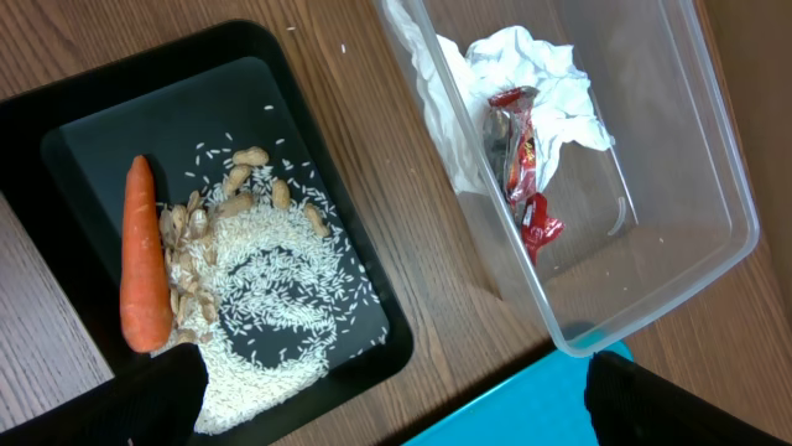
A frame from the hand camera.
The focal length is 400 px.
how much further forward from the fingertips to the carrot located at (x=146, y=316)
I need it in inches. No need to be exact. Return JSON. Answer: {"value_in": 6}
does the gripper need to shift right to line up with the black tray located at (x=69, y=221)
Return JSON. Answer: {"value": false}
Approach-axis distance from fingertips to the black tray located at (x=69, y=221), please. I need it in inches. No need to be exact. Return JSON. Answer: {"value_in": 7}
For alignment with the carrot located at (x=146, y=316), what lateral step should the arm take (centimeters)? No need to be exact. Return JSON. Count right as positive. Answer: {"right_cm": -17}
